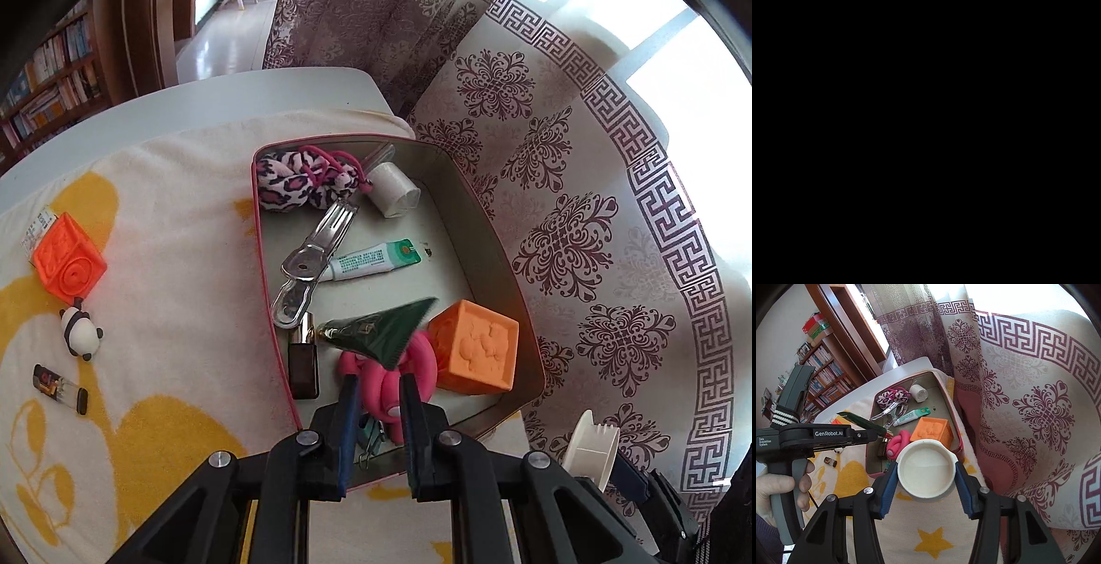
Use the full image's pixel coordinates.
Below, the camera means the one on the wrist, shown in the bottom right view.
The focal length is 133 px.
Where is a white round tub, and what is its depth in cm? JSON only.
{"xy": [926, 473], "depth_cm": 11.3}
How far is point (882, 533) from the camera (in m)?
0.187
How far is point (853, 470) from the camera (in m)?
0.300
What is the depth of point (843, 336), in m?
0.964
